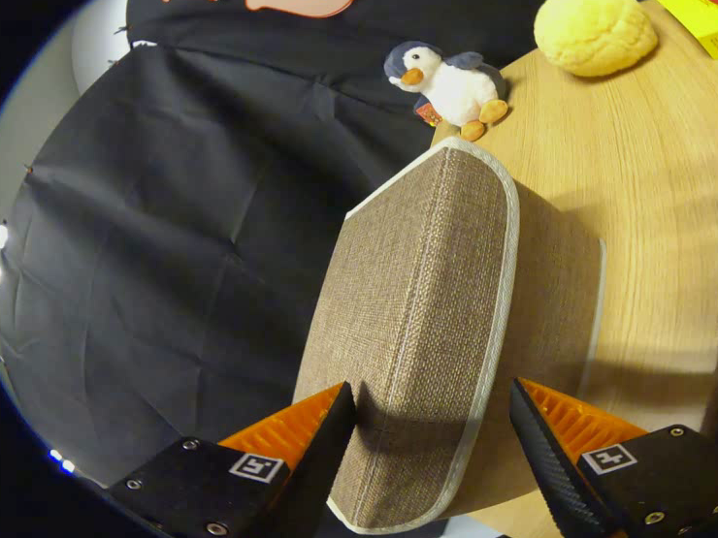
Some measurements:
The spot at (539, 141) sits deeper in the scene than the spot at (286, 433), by 23.1 centimetres.
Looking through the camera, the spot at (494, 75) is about 39.9 centimetres away.
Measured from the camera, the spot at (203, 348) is 76.1 centimetres away.
